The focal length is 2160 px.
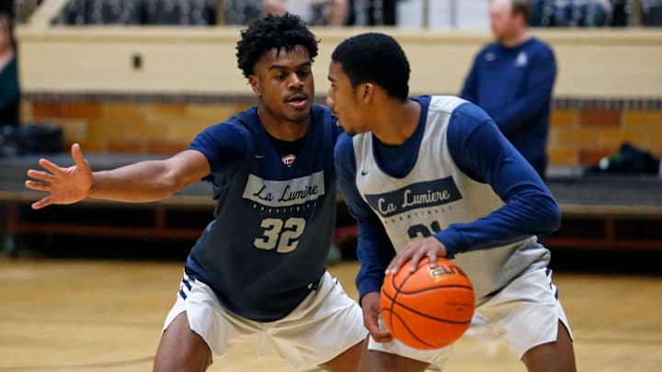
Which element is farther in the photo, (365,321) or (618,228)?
(618,228)

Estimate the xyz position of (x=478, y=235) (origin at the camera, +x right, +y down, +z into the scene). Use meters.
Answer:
(0.43, 0.14, 6.29)

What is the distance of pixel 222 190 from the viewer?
25.6 feet

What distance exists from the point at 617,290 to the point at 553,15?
4.14 m

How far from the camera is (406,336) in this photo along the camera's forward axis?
634cm

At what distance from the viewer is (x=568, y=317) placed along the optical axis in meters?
13.9

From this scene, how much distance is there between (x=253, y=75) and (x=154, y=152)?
528 inches

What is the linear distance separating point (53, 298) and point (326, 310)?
25.2ft

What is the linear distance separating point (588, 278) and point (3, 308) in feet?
16.6

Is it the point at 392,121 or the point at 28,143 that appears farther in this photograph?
the point at 28,143

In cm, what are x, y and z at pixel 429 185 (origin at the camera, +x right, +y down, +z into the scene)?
(32, 0, 691)

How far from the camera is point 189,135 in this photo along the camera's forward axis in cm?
2103

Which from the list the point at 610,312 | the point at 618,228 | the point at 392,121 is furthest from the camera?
the point at 618,228

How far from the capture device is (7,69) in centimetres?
2094

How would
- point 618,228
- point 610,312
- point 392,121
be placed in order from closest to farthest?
point 392,121 < point 610,312 < point 618,228

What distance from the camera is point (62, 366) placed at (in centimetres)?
1100

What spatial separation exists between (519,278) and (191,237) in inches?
511

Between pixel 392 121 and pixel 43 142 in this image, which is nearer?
pixel 392 121

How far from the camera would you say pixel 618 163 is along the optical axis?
57.9 feet

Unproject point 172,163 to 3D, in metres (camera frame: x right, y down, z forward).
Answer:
(-0.52, -0.07, 7.05)

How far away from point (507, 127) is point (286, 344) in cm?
553

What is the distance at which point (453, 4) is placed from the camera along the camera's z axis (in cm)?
2015

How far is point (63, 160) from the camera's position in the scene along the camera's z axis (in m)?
19.6
